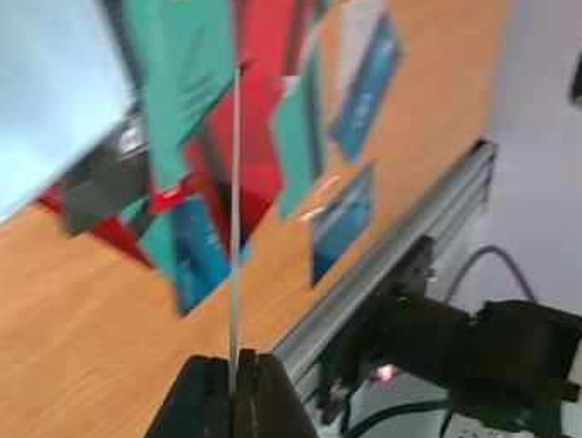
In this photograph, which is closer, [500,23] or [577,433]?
[577,433]

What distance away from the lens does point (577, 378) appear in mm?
466

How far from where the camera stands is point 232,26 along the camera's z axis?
0.26 meters

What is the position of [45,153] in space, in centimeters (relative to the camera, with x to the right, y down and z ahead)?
(-7.0, -1.8, 18.5)

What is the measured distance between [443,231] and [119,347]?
0.47 m

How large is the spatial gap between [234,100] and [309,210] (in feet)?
0.42

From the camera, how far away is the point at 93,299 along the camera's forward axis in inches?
9.70

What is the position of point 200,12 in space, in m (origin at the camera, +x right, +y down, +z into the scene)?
(-0.033, -0.075, 0.239)

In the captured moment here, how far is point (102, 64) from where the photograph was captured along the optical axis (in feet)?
0.62

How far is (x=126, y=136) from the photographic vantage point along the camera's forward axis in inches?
9.01

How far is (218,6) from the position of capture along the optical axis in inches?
9.77

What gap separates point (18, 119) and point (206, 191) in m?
0.12

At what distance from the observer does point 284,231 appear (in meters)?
0.37

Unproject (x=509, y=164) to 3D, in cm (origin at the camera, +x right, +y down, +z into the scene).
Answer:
(24.7, -6.4, 78.8)

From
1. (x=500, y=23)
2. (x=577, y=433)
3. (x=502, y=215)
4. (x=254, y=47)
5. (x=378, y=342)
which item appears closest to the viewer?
(x=254, y=47)

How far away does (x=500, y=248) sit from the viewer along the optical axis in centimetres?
84.6

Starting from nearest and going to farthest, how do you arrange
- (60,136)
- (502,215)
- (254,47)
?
(60,136) → (254,47) → (502,215)

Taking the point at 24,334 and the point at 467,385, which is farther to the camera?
the point at 467,385

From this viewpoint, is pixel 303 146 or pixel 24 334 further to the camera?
pixel 303 146

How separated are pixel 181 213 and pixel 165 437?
0.21 metres

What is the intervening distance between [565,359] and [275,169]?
0.27 m

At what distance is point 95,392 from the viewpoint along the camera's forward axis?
0.27m

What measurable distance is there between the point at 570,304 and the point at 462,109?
34.3 centimetres
